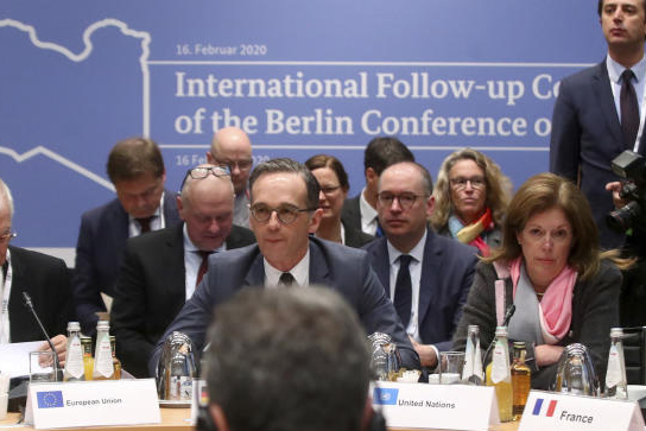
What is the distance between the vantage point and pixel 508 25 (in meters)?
12.4

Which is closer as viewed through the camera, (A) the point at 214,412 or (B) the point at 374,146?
(A) the point at 214,412

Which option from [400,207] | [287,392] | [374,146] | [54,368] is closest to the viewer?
[287,392]

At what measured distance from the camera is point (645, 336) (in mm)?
7621

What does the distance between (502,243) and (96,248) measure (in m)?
2.86

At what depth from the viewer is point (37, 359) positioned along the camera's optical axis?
23.4 feet

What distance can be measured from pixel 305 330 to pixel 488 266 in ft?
18.5

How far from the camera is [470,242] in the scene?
1092 cm

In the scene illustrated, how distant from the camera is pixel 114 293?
32.4 ft

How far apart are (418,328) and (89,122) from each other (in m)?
3.14

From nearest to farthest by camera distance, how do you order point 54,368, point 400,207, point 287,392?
point 287,392, point 54,368, point 400,207

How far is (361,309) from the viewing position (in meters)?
8.09

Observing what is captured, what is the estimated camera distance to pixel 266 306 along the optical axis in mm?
2762

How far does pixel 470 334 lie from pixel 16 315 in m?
2.10

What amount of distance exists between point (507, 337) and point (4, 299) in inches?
82.8

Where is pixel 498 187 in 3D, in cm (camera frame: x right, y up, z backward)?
(75, 12, -1113)

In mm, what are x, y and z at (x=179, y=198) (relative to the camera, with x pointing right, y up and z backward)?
(-557, 65, -10051)

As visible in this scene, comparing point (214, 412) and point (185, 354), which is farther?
point (185, 354)

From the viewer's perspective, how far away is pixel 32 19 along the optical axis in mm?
12275

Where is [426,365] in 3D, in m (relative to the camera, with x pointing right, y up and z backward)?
(0.35, -0.50, -8.63)

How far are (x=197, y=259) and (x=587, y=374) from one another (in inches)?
119

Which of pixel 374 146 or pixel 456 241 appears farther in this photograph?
pixel 374 146

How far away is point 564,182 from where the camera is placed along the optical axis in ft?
26.5
